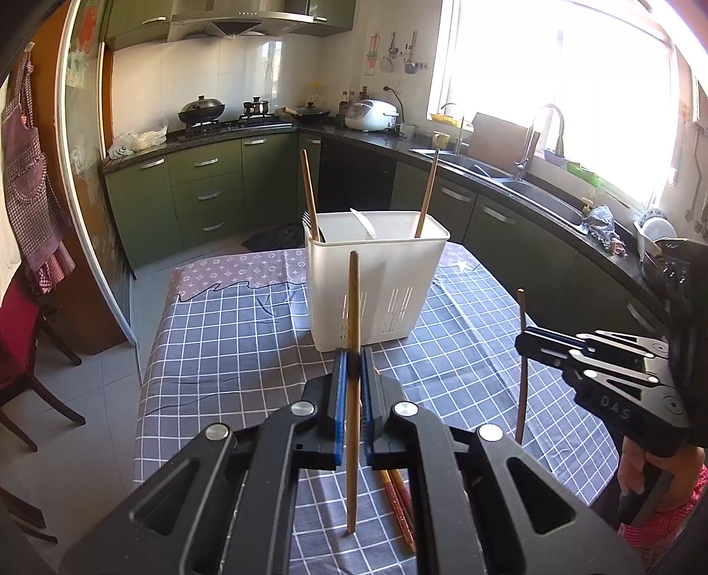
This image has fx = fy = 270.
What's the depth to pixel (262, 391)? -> The range from the camera to pixel (262, 391) is 0.281 meters.
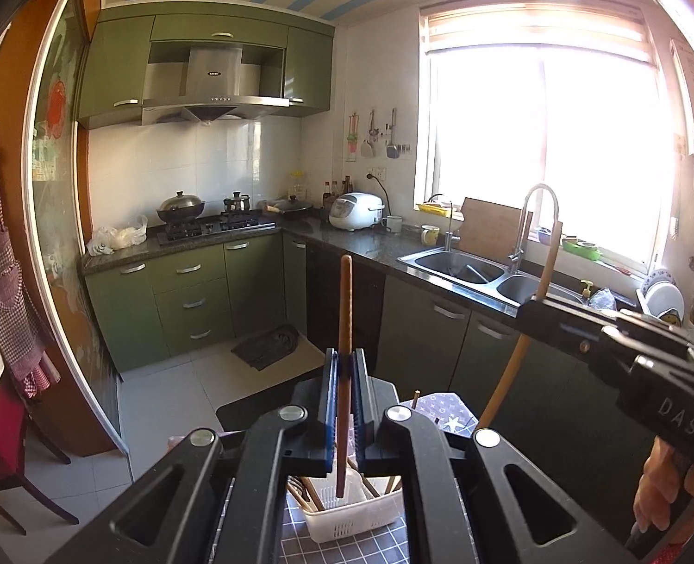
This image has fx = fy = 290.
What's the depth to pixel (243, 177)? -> The range from the camera to pixel (243, 177) is 1.994 meters.
